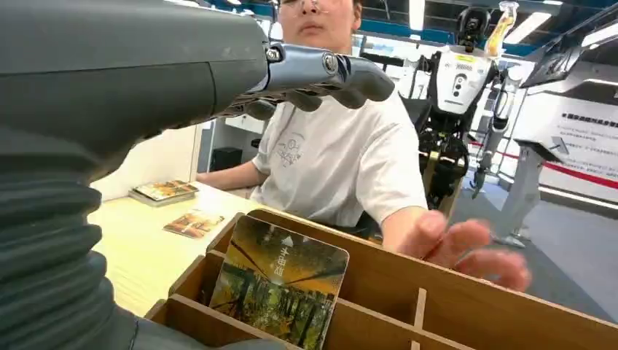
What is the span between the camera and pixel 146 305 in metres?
0.276

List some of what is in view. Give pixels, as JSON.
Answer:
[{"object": "card", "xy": [280, 280]}, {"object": "box", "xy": [466, 299]}]

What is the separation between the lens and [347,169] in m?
0.601

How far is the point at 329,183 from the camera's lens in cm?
61.2

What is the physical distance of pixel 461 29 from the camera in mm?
1785

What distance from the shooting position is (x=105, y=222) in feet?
1.264
